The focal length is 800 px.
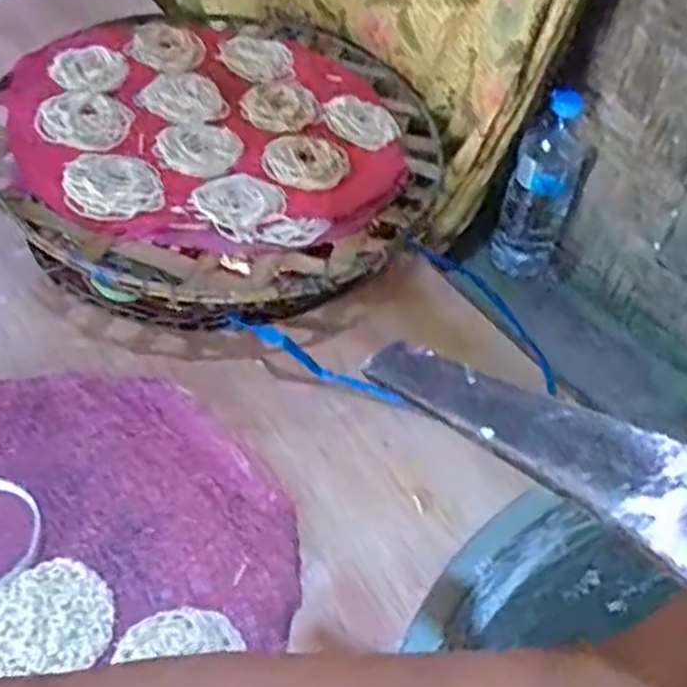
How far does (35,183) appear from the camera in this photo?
2.163ft

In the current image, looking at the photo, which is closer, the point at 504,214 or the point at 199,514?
the point at 199,514

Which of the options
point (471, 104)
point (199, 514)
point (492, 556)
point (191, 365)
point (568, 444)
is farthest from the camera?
point (471, 104)

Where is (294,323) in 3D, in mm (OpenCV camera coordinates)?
(-44, -18, 723)

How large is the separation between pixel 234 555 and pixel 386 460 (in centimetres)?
14.0

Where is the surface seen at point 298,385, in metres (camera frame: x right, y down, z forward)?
(-0.037, 0.034, 0.654)

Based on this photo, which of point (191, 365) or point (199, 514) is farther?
point (191, 365)

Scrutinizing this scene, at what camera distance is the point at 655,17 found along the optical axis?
0.694 metres

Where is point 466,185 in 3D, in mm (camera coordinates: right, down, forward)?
(119, -153, 767)

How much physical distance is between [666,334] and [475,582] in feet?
1.749

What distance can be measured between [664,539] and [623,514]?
0.040 ft

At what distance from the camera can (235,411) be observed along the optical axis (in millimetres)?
645

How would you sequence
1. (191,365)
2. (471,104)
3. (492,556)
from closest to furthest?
(492,556) < (191,365) < (471,104)

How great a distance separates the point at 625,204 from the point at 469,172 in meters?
0.181

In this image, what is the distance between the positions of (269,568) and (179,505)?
0.082 meters

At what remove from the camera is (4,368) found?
2.154 feet

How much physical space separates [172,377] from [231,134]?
22.3cm

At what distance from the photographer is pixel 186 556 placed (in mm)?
560

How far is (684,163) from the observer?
74.0 cm

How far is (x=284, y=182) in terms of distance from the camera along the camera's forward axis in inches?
27.31

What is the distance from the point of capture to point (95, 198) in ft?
2.144

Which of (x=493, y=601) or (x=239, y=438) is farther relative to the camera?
(x=239, y=438)

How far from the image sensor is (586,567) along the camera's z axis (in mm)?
456
